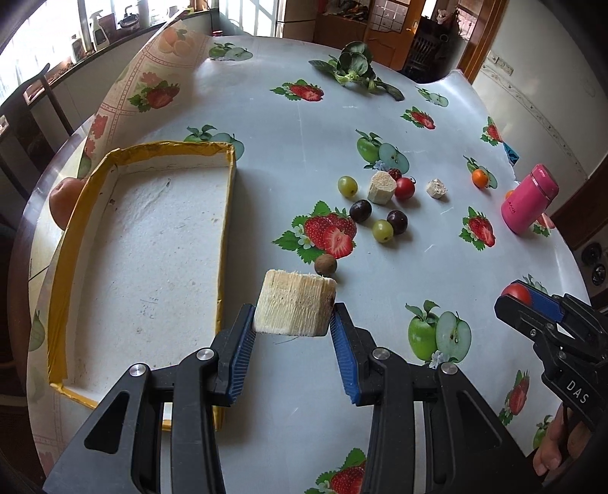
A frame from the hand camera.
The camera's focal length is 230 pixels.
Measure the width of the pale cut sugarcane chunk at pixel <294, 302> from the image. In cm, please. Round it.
Edge to edge, the pale cut sugarcane chunk at pixel <294, 302> spans 3 cm.
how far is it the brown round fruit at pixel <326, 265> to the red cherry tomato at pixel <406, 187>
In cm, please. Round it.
The distance of the brown round fruit at pixel <326, 265> from the red cherry tomato at pixel <406, 187> is about 16 cm.
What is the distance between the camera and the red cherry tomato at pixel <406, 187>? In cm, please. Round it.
The distance from the camera to the red cherry tomato at pixel <406, 187> is 27 cm.
